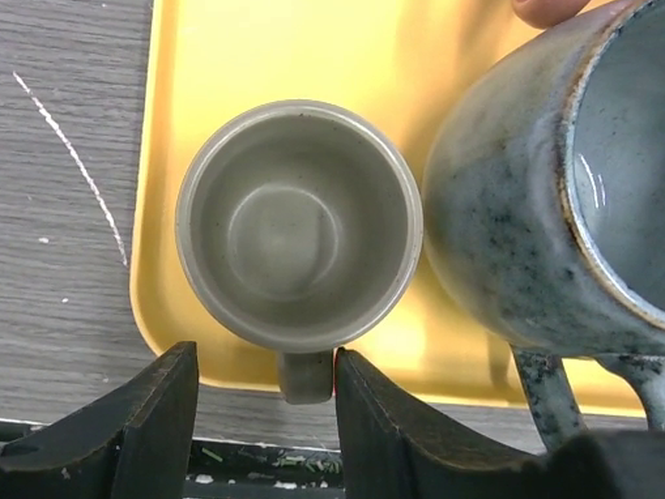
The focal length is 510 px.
If the gripper slid straight sideways into the speckled grey cup seen at (506, 208), which side of the speckled grey cup seen at (506, 208), as the camera sees it, would not take the hit, right or left?
Answer: Right
Would a robot be mistaken if it reported that the speckled grey cup seen at (506, 208) appears left of the olive cup seen at (297, 227) in the camera image?
Answer: Yes
With one ping from a sonar on the camera, would it pick up the echo off the olive cup seen at (297, 227) after the one off the speckled grey cup seen at (506, 208)?
Answer: Yes
